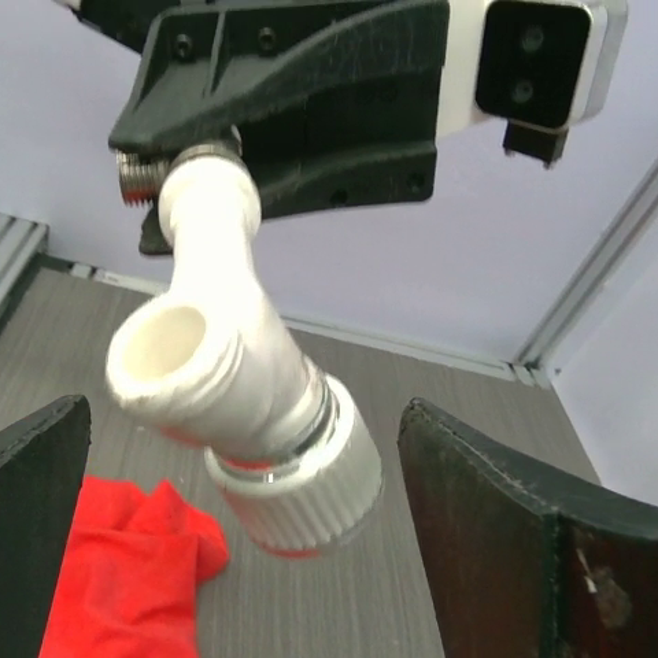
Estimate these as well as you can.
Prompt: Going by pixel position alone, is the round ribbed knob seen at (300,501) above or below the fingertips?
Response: below

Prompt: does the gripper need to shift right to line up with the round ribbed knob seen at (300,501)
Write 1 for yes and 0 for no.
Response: 1

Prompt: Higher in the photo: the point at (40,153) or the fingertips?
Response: the point at (40,153)

